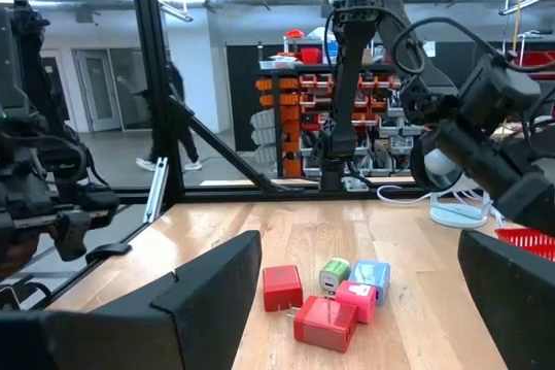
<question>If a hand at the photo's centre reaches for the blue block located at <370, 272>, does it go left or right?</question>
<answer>right</answer>
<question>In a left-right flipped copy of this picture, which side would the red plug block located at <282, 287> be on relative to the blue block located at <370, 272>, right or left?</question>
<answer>right</answer>
